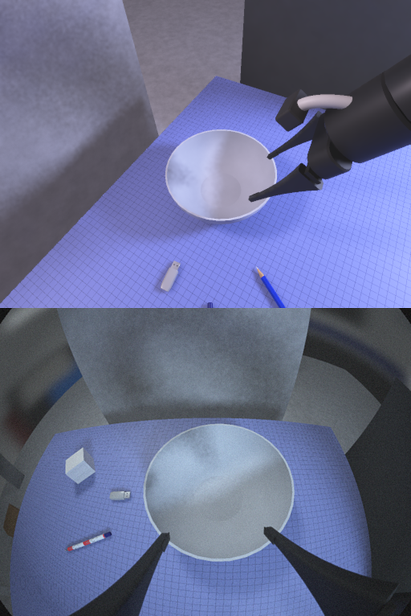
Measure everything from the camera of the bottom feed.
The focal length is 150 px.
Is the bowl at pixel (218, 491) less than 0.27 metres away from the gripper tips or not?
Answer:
yes
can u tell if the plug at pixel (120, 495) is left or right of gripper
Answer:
From what I can see, left.
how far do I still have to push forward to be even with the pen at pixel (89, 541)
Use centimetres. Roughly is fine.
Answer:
Approx. 8 centimetres.
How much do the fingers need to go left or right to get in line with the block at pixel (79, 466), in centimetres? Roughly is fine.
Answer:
About 27 centimetres left, I think.
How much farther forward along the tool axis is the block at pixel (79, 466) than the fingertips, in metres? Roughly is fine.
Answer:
The block at pixel (79, 466) is 0.13 metres ahead.
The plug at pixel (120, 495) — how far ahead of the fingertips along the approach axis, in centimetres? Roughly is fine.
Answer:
About 12 centimetres.
